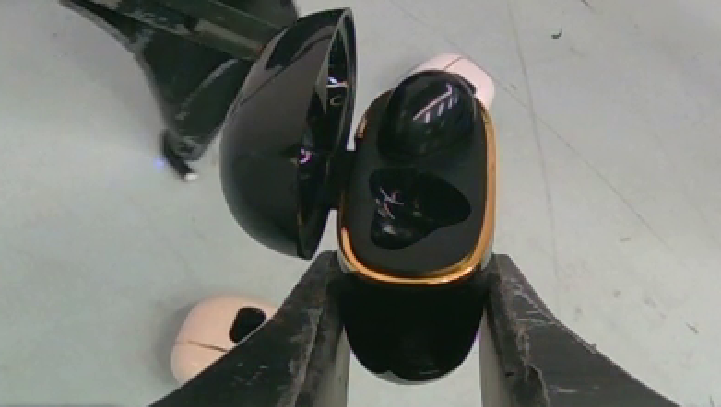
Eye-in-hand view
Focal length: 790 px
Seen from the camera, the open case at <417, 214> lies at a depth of 11 centimetres.
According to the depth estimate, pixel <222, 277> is 37 centimetres from the camera.
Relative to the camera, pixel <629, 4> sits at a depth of 54 centimetres.
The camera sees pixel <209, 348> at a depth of 33 centimetres.
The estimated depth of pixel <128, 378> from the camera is 34 centimetres.
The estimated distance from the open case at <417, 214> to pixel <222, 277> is 27 centimetres.
